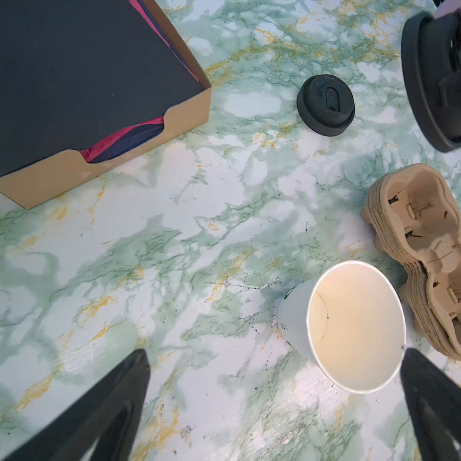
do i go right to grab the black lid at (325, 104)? Yes.
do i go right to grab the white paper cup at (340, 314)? Yes.
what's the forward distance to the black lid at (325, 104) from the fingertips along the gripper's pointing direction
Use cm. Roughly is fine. 33
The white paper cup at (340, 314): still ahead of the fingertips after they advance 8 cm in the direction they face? Yes.
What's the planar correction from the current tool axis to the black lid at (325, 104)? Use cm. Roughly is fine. right by 8; up by 6
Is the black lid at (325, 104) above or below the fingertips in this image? Above.
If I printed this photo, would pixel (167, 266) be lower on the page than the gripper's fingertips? No.
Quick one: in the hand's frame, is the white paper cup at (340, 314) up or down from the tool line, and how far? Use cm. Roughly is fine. down by 13
